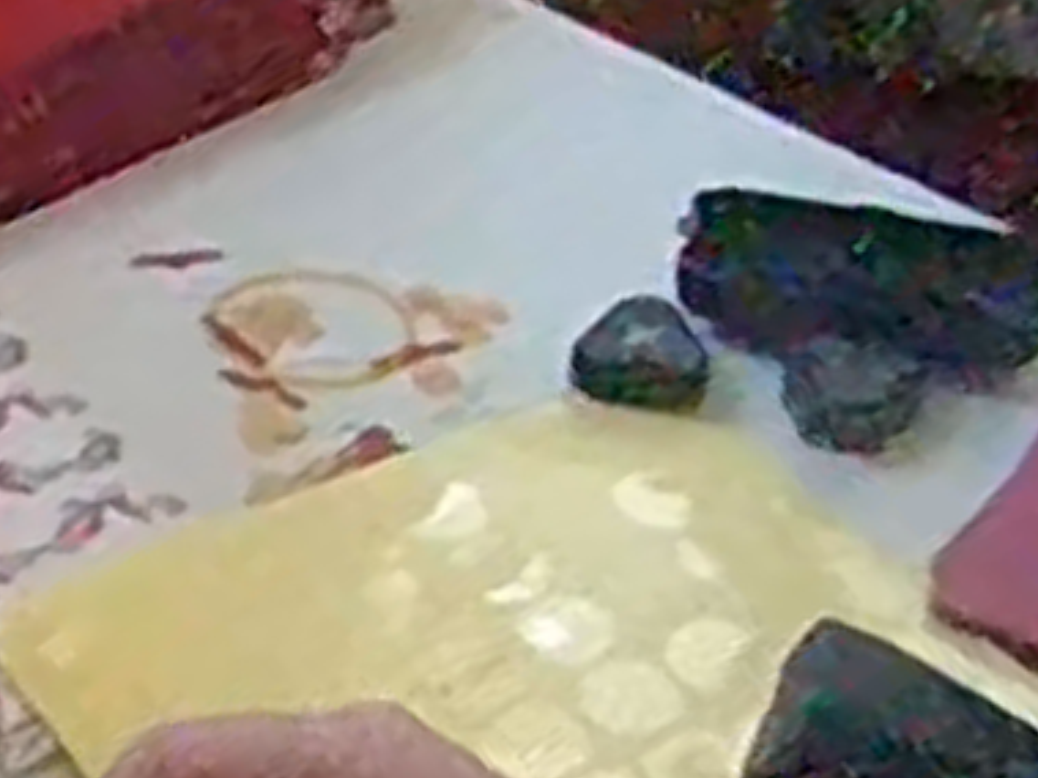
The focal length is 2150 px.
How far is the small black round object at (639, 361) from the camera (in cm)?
63.3
